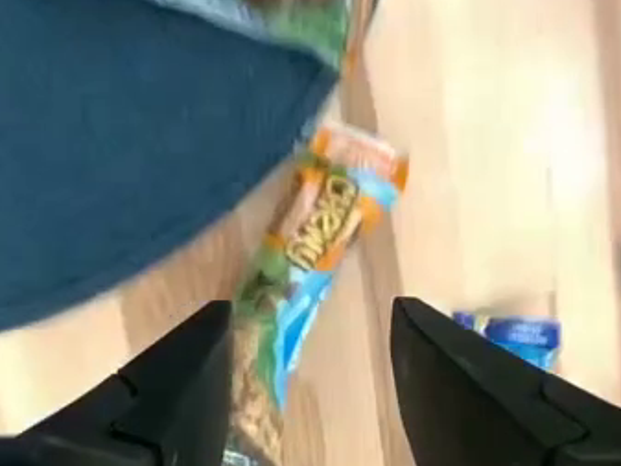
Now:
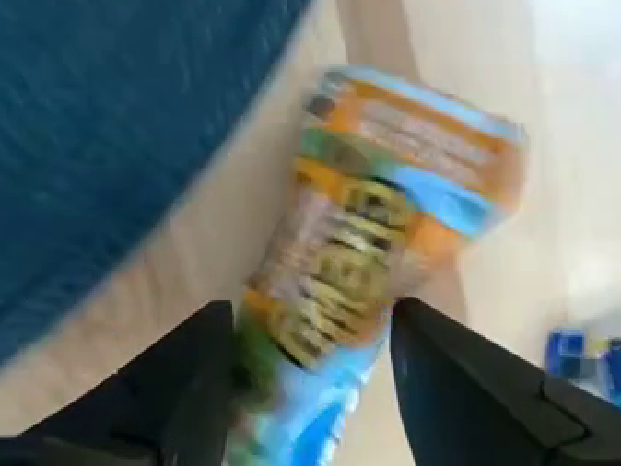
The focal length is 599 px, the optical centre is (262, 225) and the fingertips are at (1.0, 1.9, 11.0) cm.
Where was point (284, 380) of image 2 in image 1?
[293, 274]
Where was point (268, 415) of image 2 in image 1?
[283, 296]
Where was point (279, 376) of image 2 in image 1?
[289, 273]
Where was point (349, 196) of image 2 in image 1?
[328, 184]
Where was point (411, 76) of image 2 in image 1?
[370, 128]
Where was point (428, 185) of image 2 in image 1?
[365, 179]
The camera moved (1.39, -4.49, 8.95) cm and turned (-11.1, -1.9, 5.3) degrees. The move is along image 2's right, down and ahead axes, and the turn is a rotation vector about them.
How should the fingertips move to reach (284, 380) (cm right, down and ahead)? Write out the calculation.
Same point in image 1: (293, 274)
Lens distortion: small
Corrected for the turn = (293, 274) rotated by (11.1, 1.9, -5.3) degrees = (312, 154)
Disparity in y = 154 - 380 = -226 px
Pixels from centre = 154 - 225 = -71 px
Depth = (focal length * move down - pixels from centre * move ahead) / disparity = (599 * (-4.49) - (-71) * 8.95) / (-226) = (-2689.51 - (-635.45)) / (-226) = -2054.06 / (-226) = 9.1 cm
Right of the camera = (x - centre x) * depth / focal length = (284 - 262) * 9.1 / 599 = 0.3 cm
Down from the camera = (y - centre y) * depth / focal length = (380 - 225) * 9.1 / 599 = 2.4 cm
From the fingertips = (right, down, depth) - fingertips = (0.3, 2.4, 9.1) - (1.0, 1.9, 11.0) = (-0.7, 0.5, -1.9) cm
Is that point where the fingertips would close? yes
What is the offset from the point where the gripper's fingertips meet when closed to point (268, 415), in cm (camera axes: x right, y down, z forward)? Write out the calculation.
Same point in image 1: (283, 296)
Lens distortion: small
Corrected for the turn = (283, 296) rotated by (11.1, 1.9, -5.3) degrees = (304, 177)
Disparity in y = 177 - 415 = -238 px
Pixels from centre = 177 - 225 = -48 px
Depth = (focal length * move down - pixels from centre * move ahead) / disparity = (599 * (-4.49) - (-48) * 8.95) / (-238) = (-2689.51 - (-429.6)) / (-238) = -2259.91 / (-238) = 9.5 cm
Right of the camera = (x - centre x) * depth / focal length = (268 - 262) * 9.5 / 599 = 0.1 cm
Down from the camera = (y - centre y) * depth / focal length = (415 - 225) * 9.5 / 599 = 3.0 cm
From the fingertips = (right, down, depth) - fingertips = (0.1, 3.0, 9.5) - (1.0, 1.9, 11.0) = (-0.9, 1.1, -1.5) cm
Is that point where the fingertips would close? yes
